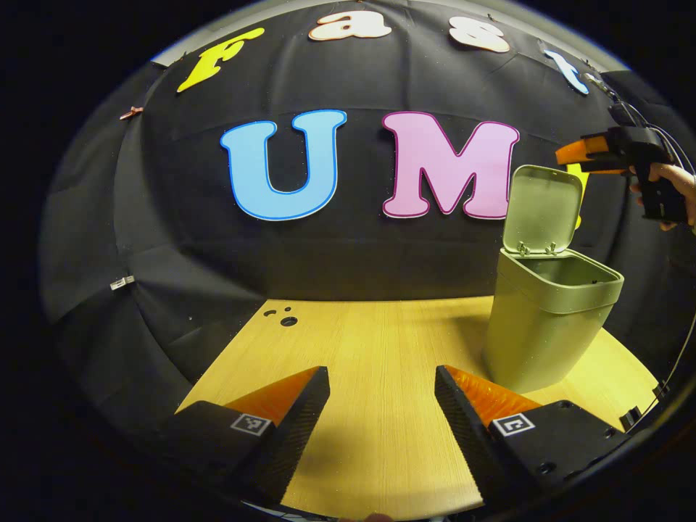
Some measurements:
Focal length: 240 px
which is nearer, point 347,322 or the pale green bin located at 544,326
The pale green bin located at 544,326.
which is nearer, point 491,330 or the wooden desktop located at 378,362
Point 491,330.
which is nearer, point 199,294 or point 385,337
Point 385,337.
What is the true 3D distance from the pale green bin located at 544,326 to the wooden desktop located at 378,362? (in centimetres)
35.2 cm.
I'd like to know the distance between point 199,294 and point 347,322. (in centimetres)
54.2 cm.
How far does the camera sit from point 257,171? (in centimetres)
52.1 cm.
